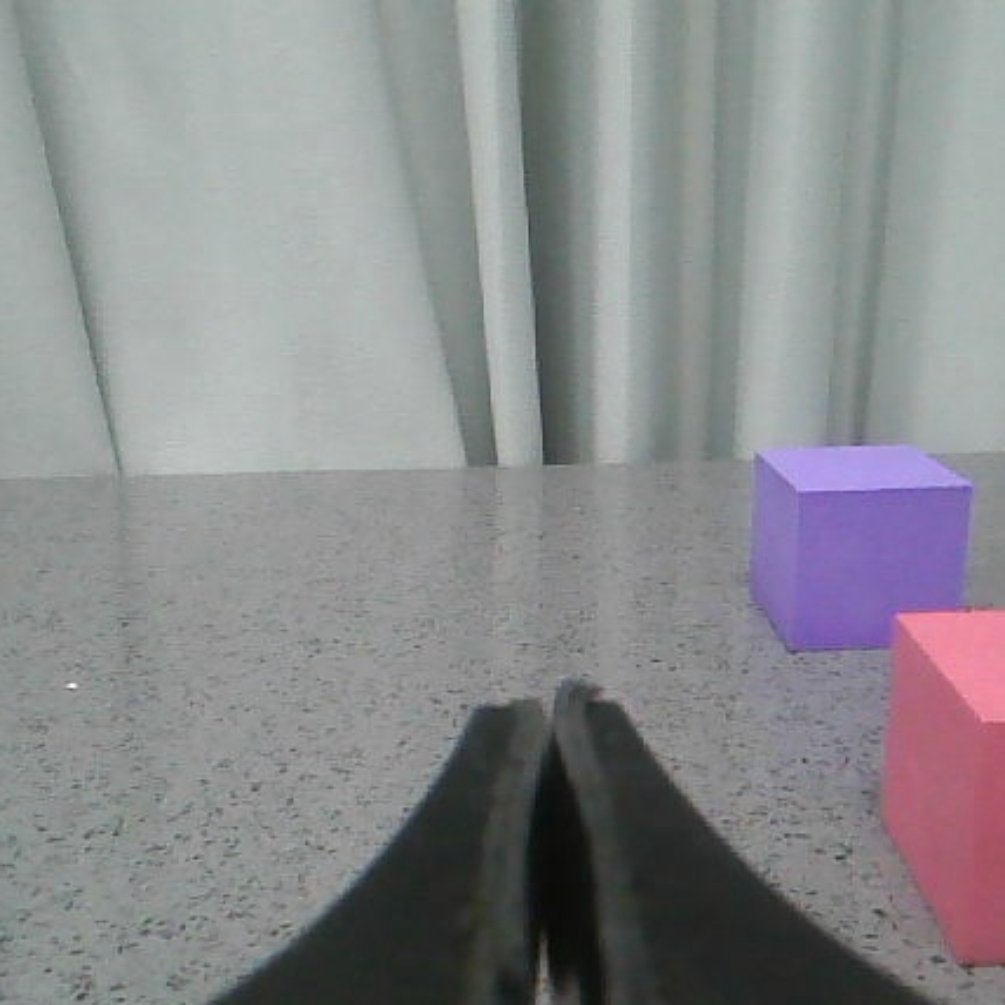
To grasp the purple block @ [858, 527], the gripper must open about 0.080 meters.
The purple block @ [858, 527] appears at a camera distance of 0.397 meters.
